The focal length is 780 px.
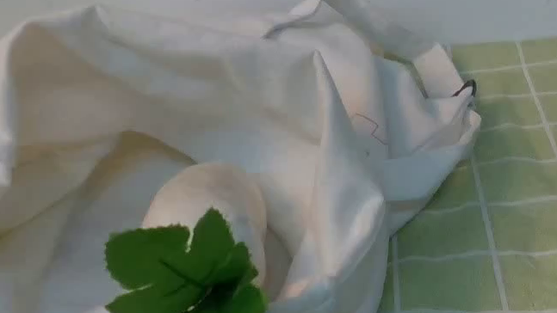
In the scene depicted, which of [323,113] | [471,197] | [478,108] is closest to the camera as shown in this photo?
[323,113]

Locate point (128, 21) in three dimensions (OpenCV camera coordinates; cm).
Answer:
(-6.3, -5.7, 34.1)

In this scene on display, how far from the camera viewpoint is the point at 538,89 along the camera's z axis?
47.8 centimetres

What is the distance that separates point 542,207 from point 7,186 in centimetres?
24.8

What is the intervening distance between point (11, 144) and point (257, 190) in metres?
0.11

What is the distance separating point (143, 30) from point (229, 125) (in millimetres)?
70

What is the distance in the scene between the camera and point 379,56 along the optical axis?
486 mm

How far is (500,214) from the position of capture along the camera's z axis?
1.242 ft

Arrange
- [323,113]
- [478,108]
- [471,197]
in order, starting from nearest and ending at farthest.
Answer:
[323,113] → [471,197] → [478,108]

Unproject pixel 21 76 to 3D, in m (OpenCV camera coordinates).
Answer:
(-0.105, -0.032, 0.331)

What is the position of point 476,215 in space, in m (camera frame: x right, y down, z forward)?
(0.098, 0.029, 0.380)

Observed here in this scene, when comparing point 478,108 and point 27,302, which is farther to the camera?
point 478,108

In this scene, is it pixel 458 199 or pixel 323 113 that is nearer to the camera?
pixel 323 113

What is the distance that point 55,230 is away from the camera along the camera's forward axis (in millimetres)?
388

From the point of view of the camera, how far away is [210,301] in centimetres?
25.7

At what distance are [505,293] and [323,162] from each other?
98mm

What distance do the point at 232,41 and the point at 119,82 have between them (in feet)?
0.20

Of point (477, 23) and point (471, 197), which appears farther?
point (477, 23)

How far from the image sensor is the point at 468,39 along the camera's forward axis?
54.9 cm

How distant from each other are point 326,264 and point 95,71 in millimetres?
140

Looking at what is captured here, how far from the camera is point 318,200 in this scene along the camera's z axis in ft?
1.07

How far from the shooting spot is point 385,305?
13.21 inches

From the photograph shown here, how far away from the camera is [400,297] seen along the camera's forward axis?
33.8 cm
